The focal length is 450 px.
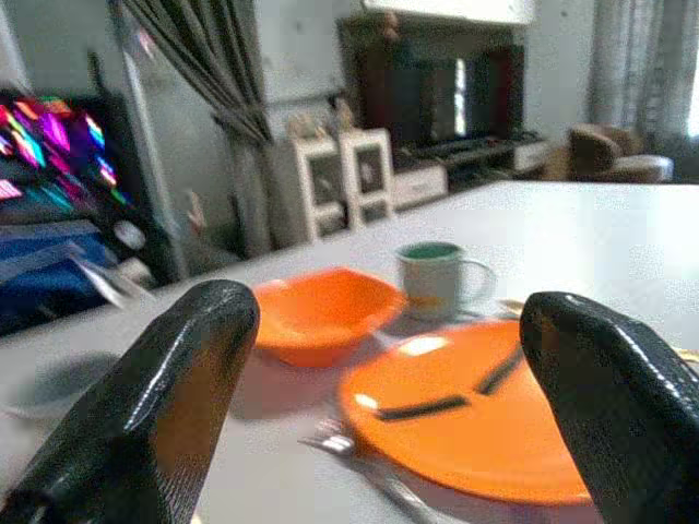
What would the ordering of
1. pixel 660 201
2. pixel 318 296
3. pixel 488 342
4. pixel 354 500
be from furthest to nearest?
pixel 660 201, pixel 318 296, pixel 488 342, pixel 354 500

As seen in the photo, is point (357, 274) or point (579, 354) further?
point (357, 274)

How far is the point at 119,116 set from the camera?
3.366ft

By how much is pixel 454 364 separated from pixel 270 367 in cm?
18.3

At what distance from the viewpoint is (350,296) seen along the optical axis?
20.47 inches

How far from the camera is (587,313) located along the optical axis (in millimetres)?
82

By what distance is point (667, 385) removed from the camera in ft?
0.20

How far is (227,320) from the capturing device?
8.6 centimetres

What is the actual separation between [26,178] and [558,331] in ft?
4.00

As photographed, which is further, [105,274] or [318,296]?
[105,274]

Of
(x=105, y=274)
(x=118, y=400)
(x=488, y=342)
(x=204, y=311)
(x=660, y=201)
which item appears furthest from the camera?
(x=660, y=201)

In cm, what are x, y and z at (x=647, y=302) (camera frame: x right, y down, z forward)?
(33.0, 4.6, 49.8)

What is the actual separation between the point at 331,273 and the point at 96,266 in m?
0.45

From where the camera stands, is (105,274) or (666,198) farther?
(666,198)

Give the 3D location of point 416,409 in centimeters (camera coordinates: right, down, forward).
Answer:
(4.9, 11.4, 34.5)

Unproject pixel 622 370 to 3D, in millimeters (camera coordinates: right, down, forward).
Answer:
(41, 17, 68)

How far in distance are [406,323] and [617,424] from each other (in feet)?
1.42

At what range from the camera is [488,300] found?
1.752 feet

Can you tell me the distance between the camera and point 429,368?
39.3 cm

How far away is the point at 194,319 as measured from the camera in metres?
0.08

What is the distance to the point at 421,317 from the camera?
0.50 m

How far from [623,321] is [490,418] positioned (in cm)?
27.8

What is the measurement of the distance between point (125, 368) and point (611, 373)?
0.07m
